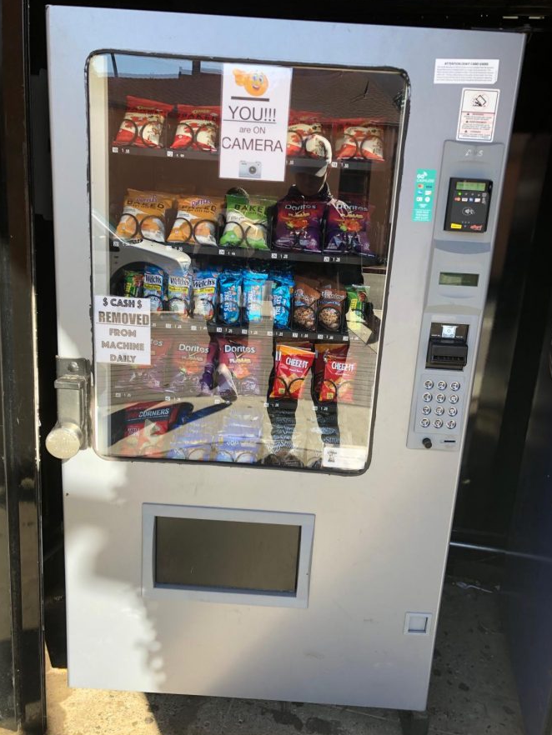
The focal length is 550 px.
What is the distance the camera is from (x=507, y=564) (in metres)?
2.34

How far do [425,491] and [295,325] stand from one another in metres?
0.64

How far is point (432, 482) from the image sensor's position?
159 cm

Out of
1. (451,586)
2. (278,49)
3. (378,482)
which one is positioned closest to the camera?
(278,49)

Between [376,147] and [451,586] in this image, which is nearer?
[376,147]

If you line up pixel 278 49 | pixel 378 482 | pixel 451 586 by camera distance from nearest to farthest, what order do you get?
1. pixel 278 49
2. pixel 378 482
3. pixel 451 586

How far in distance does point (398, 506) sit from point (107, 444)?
89 centimetres

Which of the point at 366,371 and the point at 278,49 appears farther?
the point at 366,371

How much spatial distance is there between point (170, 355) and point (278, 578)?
0.78m

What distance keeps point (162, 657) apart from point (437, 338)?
1314 mm

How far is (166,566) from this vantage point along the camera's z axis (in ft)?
5.62

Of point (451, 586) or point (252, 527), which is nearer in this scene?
point (252, 527)

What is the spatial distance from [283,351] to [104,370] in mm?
563

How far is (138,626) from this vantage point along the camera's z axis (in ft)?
5.68

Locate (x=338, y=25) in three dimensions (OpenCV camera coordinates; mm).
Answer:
(150, -824, 1328)

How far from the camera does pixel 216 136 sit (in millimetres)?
1583

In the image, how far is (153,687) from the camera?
70.3 inches

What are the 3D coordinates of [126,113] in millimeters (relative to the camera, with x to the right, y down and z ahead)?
(-425, -721, 1568)

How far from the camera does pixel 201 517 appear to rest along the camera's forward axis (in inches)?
64.7

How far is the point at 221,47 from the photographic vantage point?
136cm

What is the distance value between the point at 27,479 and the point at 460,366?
1284 millimetres

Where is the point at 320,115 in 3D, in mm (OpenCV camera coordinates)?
(128, -724, 1582)

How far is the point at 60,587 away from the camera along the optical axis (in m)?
2.15
